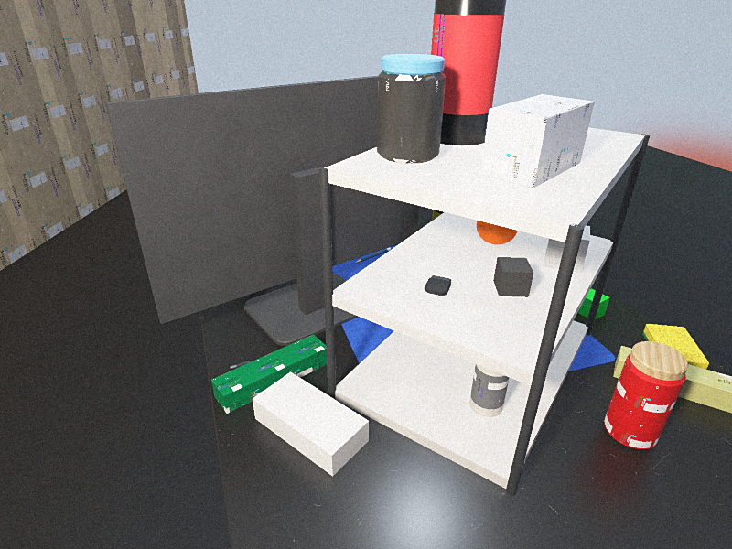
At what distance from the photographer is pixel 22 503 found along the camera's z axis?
5.221ft

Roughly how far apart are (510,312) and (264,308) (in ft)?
1.628

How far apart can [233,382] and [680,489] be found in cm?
61.4

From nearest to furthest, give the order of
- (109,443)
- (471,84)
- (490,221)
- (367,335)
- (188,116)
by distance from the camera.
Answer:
(490,221) < (471,84) < (188,116) < (367,335) < (109,443)

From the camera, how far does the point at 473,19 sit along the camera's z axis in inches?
22.64

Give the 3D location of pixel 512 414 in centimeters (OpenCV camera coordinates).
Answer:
(21.1, 20.1, 69.2)

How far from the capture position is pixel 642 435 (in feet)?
2.112

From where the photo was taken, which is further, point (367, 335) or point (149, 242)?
point (367, 335)

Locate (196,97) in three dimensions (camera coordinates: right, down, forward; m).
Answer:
(-0.233, -0.243, 0.663)

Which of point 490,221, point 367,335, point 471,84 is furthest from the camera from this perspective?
point 367,335

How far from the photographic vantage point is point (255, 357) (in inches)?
32.49

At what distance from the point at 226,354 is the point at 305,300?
0.170 meters

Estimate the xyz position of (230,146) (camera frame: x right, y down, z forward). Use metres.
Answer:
(-0.203, -0.191, 0.720)

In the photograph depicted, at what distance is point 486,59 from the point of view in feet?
1.972

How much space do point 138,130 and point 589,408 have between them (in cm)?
75.5

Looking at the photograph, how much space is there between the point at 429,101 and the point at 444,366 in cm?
42.3

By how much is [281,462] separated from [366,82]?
2.007 feet

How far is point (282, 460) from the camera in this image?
642mm

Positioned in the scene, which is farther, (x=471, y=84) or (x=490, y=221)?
(x=471, y=84)

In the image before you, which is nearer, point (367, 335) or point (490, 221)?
point (490, 221)

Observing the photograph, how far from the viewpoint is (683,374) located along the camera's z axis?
1.972ft

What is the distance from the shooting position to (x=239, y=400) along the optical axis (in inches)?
28.23

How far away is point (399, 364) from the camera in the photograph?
0.784 metres
